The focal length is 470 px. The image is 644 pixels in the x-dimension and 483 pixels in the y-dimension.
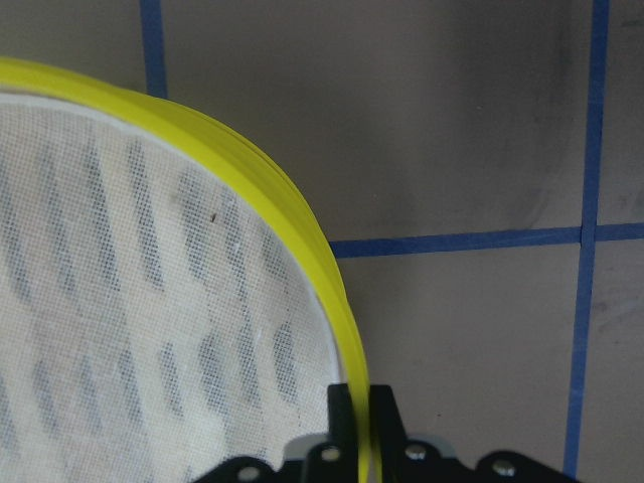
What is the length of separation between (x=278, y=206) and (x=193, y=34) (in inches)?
5.97

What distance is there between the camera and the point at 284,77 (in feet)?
0.790

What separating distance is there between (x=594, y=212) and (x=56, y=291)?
0.911 feet

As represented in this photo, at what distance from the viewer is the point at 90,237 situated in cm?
15.6

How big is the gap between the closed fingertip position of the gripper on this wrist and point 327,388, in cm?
1.3

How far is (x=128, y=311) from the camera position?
0.537 feet

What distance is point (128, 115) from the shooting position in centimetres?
11.6

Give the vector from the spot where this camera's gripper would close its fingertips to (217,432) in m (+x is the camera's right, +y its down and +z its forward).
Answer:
(-0.051, 0.013, 0.013)

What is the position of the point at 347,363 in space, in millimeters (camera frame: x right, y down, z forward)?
(7, 35, 135)

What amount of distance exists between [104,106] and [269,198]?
46mm

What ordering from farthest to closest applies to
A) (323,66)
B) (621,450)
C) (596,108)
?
(621,450)
(596,108)
(323,66)

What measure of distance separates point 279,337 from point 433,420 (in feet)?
0.547

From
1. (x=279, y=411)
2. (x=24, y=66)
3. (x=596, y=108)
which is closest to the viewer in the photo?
(x=24, y=66)

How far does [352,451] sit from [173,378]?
83 millimetres

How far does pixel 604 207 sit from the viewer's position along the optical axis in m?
0.275

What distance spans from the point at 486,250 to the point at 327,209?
3.78 inches

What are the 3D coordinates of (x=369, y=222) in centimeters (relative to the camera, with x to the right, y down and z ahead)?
(2.5, -1.0, 26.0)

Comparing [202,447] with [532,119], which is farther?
[532,119]

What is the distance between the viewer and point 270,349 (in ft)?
0.545

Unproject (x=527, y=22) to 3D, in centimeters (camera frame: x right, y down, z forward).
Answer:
(10.9, -11.8, 25.0)

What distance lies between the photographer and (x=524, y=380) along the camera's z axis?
29.0cm

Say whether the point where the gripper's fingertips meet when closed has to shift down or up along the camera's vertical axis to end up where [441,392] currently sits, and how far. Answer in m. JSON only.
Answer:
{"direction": "down", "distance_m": 0.034}

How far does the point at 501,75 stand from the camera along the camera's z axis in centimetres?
25.4

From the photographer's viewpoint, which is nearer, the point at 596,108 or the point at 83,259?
the point at 83,259

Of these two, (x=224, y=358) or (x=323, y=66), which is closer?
(x=224, y=358)

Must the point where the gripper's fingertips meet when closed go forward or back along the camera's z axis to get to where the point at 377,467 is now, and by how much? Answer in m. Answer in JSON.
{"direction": "back", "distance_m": 0.023}

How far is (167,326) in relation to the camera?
16.6 centimetres
